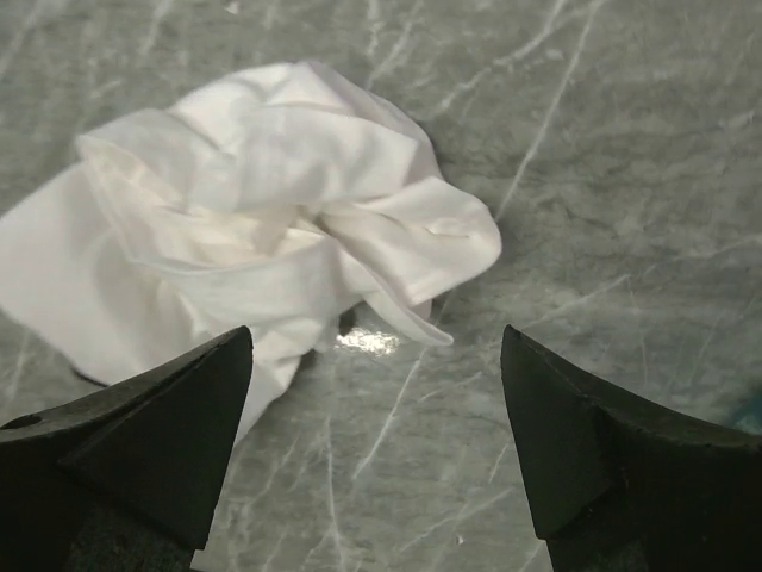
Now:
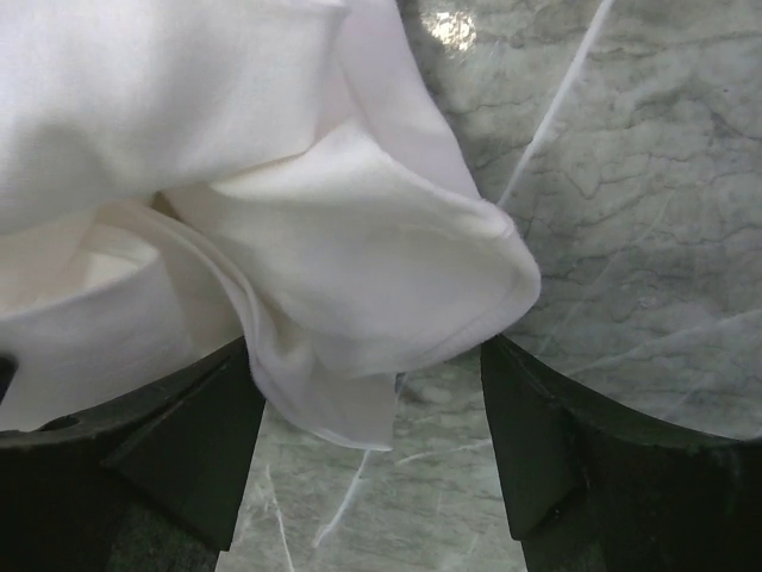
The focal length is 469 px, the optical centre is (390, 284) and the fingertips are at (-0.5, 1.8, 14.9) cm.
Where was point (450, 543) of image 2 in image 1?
[448, 457]
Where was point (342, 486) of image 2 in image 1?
[380, 424]
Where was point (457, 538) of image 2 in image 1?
[453, 451]
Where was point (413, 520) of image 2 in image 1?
[425, 443]
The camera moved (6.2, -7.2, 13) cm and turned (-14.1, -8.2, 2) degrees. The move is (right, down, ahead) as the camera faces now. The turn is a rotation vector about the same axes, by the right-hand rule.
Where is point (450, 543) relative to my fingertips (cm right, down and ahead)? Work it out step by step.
Same point in image 1: (448, 457)
Lens distortion: small
With the camera's turn undone = (448, 457) rotated by (14.1, 8.2, -2) degrees = (517, 334)
Parallax in y = 334 - 543 = -209 px
Pixels from centre = 334 - 284 = 50 px
Depth = (focal length * move down - pixels from centre * move ahead) / parallax = (469 * (-7.2) - 50 * 13) / (-209) = (-3376.8 - 650) / (-209) = -4026.8 / (-209) = 19.3 cm
Right of the camera = (x - centre x) * depth / focal length = (450 - 390) * 19.3 / 469 = 2.5 cm
Down from the camera = (y - centre y) * depth / focal length = (543 - 284) * 19.3 / 469 = 10.7 cm
Offset = (right, down, depth) - fingertips = (2.5, 10.7, 19.3) - (-0.5, 1.8, 14.9) = (3.0, 8.9, 4.4) cm
If I closed now, would that point be between the fingertips? no
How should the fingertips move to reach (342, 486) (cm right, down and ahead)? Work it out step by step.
Same point in image 1: (380, 424)
Lens distortion: small
With the camera's turn undone = (380, 424) rotated by (14.1, 8.2, -2) degrees = (450, 304)
Parallax in y = 304 - 486 = -182 px
Pixels from centre = 304 - 284 = 20 px
Depth = (focal length * move down - pixels from centre * move ahead) / parallax = (469 * (-7.2) - 20 * 13) / (-182) = (-3376.8 - 260) / (-182) = -3636.8 / (-182) = 20.0 cm
Right of the camera = (x - centre x) * depth / focal length = (342 - 390) * 20.0 / 469 = -2.0 cm
Down from the camera = (y - centre y) * depth / focal length = (486 - 284) * 20.0 / 469 = 8.6 cm
Offset = (right, down, depth) - fingertips = (-2.0, 8.6, 20.0) - (-0.5, 1.8, 14.9) = (-1.5, 6.8, 5.1) cm
If I closed now, would that point be between the fingertips? no
